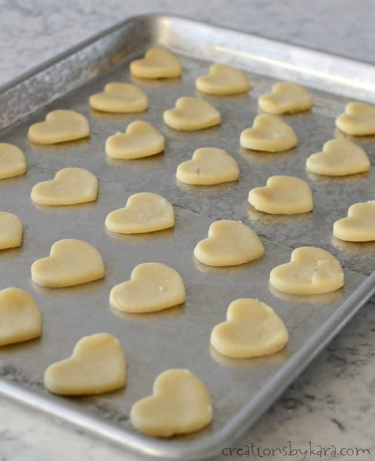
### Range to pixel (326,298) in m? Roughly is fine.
0.91 m from the camera.

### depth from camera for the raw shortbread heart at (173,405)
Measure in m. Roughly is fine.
Approximately 0.80 m.

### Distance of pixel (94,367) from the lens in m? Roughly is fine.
Around 0.83 m.

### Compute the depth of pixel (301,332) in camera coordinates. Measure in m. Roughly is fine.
About 0.87 m from the camera.

